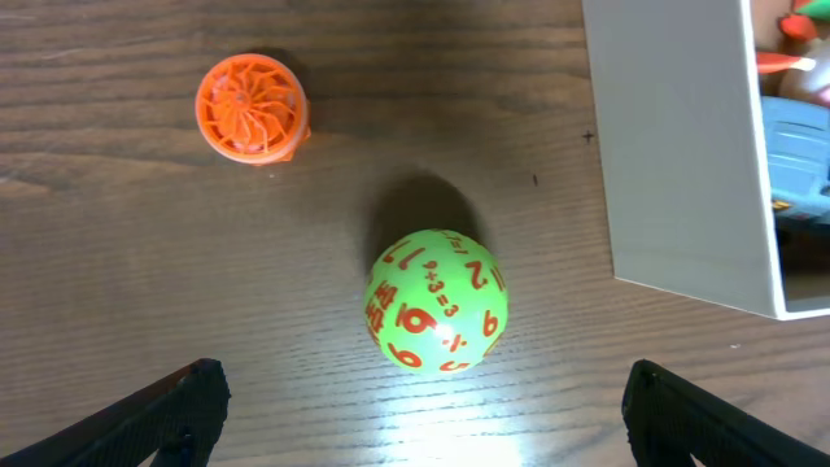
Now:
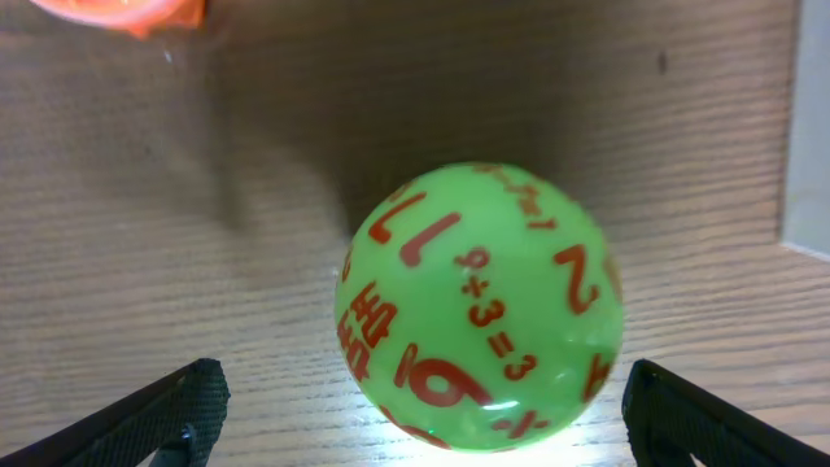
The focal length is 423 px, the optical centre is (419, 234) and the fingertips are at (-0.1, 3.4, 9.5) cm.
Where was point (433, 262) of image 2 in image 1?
[413, 267]
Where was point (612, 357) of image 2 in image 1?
[498, 315]
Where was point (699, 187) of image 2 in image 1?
[564, 245]
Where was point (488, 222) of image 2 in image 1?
[437, 250]
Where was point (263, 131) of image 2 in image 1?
[321, 214]
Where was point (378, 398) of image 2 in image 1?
[387, 338]
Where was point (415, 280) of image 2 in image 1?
[405, 275]
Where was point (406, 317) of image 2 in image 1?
[401, 291]
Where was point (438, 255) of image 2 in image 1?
[415, 264]
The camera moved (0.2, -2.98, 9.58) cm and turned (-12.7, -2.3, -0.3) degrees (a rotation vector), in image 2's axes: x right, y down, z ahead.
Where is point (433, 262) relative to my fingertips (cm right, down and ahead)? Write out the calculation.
In image 1: (413, 267)
Lens distortion: small
Without the rotation = (413, 267) rotated by (12.7, 2.3, 0.3) degrees = (430, 173)
Parallax in y = 173 − 262 = -89 px
Pixels from centre = 173 − 234 = -61 px
Depth = (focal length × move down − pixels from centre × move ahead) / parallax = (423 × (-2.98) − (-61) × 9.58) / (-89) = (-1260.54 − (-584.38)) / (-89) = -676.16 / (-89) = 7.6 cm
Right of the camera = (x − centre x) × depth / focal length = (433 − 419) × 7.6 / 423 = 0.3 cm
Down from the camera = (y − centre y) × depth / focal length = (262 − 234) × 7.6 / 423 = 0.5 cm
From the fingertips = (right, down, depth) − fingertips = (0.3, 0.5, 7.6) − (-0.1, 3.4, 9.5) = (0.4, -2.9, -1.9) cm
Would closing now pinch that exact spot? no
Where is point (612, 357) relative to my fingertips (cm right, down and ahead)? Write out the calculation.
In image 1: (498, 315)
Lens distortion: small
Without the rotation = (498, 315) rotated by (12.7, 2.3, 0.3) degrees = (514, 221)
Parallax in y = 221 − 357 = -136 px
Pixels from centre = 221 − 234 = -13 px
Depth = (focal length × move down − pixels from centre × move ahead) / parallax = (423 × (-2.98) − (-13) × 9.58) / (-136) = (-1260.54 − (-124.54)) / (-136) = -1136 / (-136) = 8.4 cm
Right of the camera = (x − centre x) × depth / focal length = (612 − 419) × 8.4 / 423 = 3.8 cm
Down from the camera = (y − centre y) × depth / focal length = (357 − 234) × 8.4 / 423 = 2.4 cm
From the fingertips = (right, down, depth) − fingertips = (3.8, 2.4, 8.4) − (-0.1, 3.4, 9.5) = (3.9, -1.0, -1.1) cm
Would closing now pinch that exact spot? maybe
